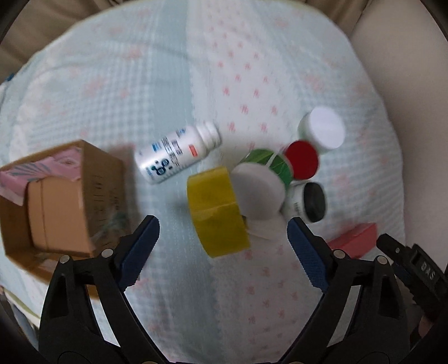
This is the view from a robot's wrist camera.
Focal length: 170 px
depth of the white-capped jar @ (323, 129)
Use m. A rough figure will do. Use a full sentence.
The distance from the camera to the white-capped jar @ (323, 129) is 0.21 metres.
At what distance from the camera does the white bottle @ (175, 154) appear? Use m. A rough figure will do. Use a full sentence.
The white bottle @ (175, 154) appears at a camera distance of 0.19 metres.
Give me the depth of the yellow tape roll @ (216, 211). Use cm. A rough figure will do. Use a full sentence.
The yellow tape roll @ (216, 211) has a depth from the camera of 11 centimetres.
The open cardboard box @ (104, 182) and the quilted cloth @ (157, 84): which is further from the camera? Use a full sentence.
Of the two, the open cardboard box @ (104, 182) and the quilted cloth @ (157, 84), the farther is the quilted cloth.
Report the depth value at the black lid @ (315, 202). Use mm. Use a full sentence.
Along the camera's viewing axis, the black lid @ (315, 202) is 185 millimetres out.
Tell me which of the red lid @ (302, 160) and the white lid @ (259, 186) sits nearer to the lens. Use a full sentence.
When the red lid @ (302, 160) and the white lid @ (259, 186) are compared by distance to the camera, the closer is the white lid.
